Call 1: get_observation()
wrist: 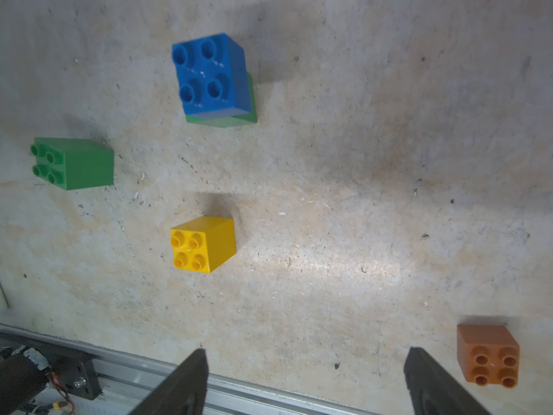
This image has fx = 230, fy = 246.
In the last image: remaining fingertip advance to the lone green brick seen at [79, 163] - 13.5 centimeters
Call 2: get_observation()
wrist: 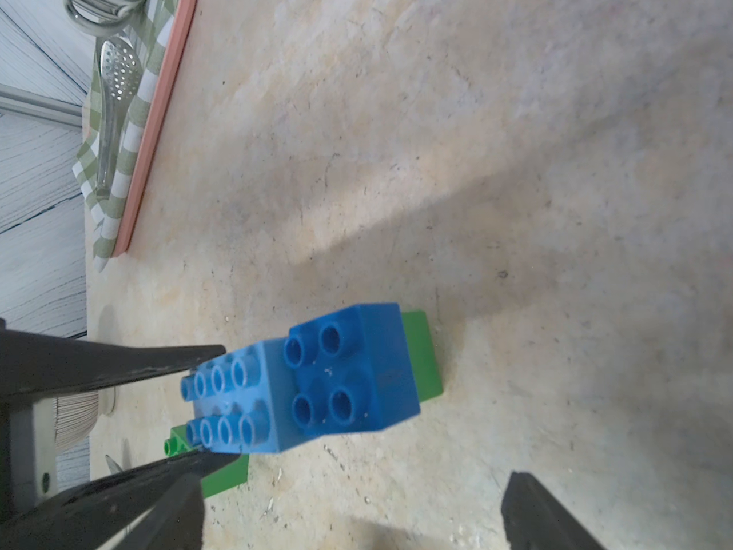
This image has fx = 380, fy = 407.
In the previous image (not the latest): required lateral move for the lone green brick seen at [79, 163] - left
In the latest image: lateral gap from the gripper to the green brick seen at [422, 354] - right by 2.3 centimeters
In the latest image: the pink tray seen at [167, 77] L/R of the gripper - left
